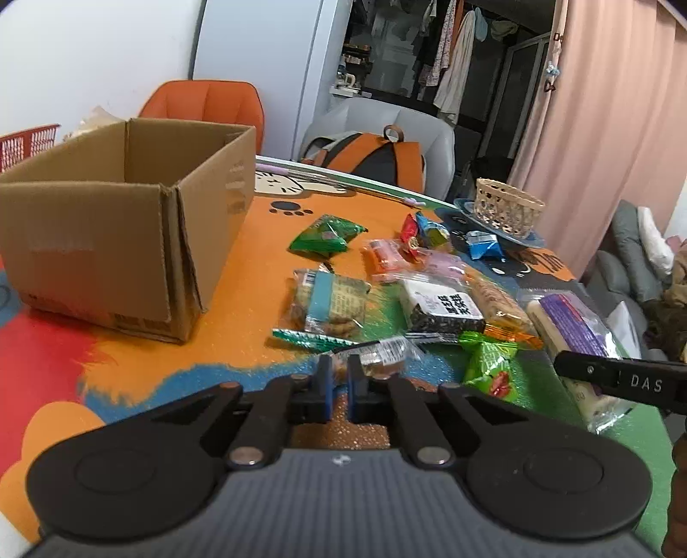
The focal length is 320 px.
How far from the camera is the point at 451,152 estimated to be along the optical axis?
2.654ft

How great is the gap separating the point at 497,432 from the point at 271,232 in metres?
0.291

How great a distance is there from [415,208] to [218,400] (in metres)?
0.462

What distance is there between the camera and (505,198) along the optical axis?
15.39 inches

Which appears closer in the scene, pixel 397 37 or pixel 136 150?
pixel 136 150

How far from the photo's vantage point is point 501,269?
370mm

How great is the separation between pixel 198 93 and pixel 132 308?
1.127 metres

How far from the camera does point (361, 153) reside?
0.808 meters

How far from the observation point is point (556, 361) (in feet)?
0.584

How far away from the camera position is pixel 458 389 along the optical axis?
0.091 m

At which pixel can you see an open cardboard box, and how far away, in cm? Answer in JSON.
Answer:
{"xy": [120, 223], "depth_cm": 12.4}

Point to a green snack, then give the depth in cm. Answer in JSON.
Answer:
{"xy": [490, 365], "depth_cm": 18.0}

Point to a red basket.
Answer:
(26, 144)

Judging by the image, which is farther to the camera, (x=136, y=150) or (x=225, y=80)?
(x=225, y=80)

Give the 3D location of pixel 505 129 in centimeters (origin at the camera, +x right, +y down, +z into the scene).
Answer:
(148.9, -141.9, 236.0)

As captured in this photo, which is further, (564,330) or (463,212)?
(463,212)

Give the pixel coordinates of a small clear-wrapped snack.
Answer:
(384,356)

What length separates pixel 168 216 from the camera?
0.418 ft

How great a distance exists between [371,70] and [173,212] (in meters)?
3.371

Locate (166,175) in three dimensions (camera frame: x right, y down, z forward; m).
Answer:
(-0.190, -0.121, 0.297)

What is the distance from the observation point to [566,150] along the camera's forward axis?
1266 millimetres
